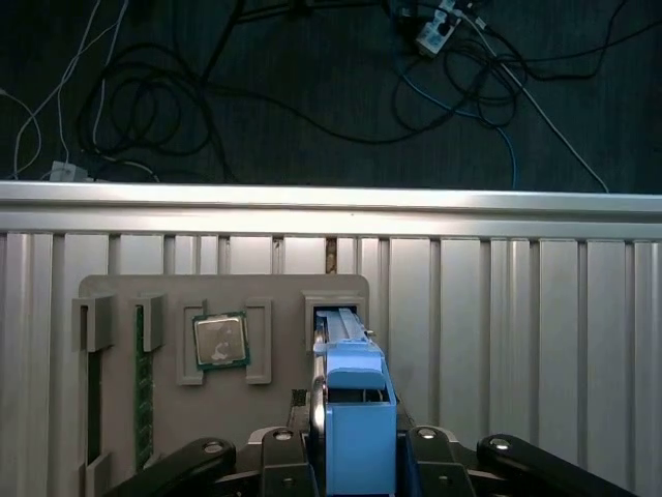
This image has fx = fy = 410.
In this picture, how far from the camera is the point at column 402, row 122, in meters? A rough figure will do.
1.20m.
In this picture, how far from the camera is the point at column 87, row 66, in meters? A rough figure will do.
1.13m.
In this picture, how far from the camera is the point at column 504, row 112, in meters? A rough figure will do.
1.23m.
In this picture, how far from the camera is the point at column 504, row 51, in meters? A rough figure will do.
1.24m.
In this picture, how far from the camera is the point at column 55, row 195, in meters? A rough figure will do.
0.30m.
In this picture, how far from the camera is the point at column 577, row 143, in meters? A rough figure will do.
1.25m.
